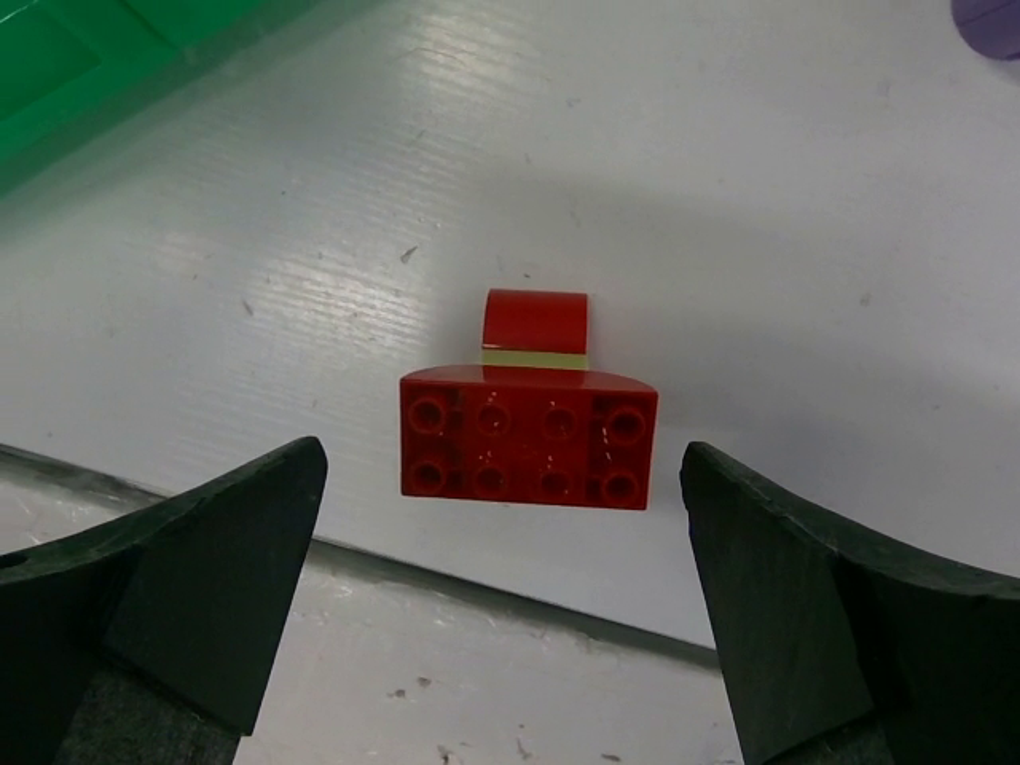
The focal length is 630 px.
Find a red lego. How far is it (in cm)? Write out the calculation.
Position in the image: (498, 434)
Opposite edges: (402, 427), (652, 442)
Apparent size = sqrt((652 - 402)^2 + (442 - 427)^2) = 250 px
True size ≈ 6.2 cm
Depth = focal length * true size / apparent size = 630 * 6.2 / 250 = 15.6 cm
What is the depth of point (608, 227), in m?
0.198
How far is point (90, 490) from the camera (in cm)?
23.0
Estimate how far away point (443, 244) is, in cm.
20.2
